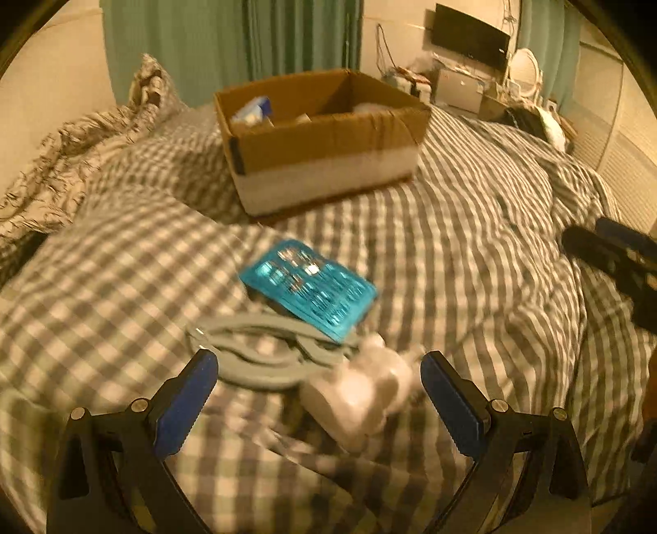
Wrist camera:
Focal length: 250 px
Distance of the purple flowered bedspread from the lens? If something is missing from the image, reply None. None
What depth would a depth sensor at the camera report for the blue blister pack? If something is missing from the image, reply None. Roughly 18.9 centimeters from the viewpoint.
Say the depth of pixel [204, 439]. That's 9.0 centimeters.
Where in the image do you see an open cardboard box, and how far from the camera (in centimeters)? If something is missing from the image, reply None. [325, 140], 19.7 centimeters
